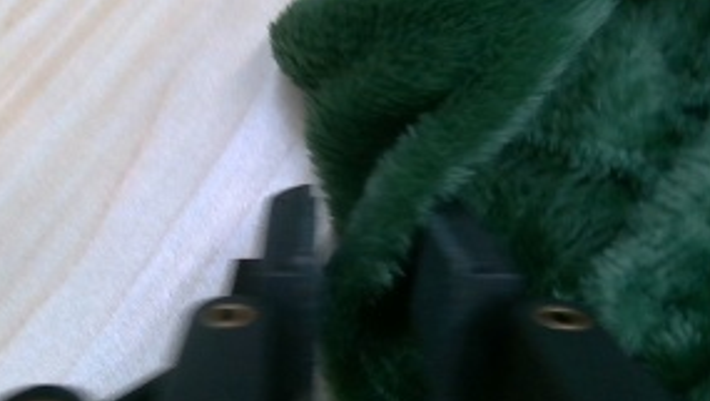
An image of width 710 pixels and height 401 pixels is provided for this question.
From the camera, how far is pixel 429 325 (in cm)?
8.3

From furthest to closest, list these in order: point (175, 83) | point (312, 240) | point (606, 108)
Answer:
1. point (175, 83)
2. point (606, 108)
3. point (312, 240)

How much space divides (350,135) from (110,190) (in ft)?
0.20

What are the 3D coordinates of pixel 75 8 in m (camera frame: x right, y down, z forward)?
(-0.074, -0.051, 0.136)

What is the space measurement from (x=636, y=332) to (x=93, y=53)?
0.439 ft

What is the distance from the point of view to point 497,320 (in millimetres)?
76

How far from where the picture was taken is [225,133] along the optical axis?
12.7 cm

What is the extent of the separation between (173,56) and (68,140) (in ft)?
0.11

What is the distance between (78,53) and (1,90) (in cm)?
2.1

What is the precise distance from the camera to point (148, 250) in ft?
0.38

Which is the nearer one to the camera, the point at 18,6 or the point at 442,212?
the point at 442,212

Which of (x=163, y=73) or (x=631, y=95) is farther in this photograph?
(x=163, y=73)

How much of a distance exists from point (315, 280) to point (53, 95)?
9.4cm

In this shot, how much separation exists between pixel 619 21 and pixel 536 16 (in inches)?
1.73

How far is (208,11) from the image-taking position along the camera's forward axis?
0.14m

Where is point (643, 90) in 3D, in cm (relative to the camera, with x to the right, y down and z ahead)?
(5.7, -2.2, 11.2)

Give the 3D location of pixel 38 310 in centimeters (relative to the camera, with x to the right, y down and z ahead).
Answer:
(-6.8, 2.4, 11.1)

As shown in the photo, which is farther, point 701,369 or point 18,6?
point 18,6

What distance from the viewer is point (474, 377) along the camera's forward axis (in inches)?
3.07

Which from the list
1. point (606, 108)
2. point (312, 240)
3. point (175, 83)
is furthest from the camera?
point (175, 83)

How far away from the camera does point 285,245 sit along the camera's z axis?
0.271 ft

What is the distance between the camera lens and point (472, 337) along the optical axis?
0.08 metres

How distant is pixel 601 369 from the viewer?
0.06 m
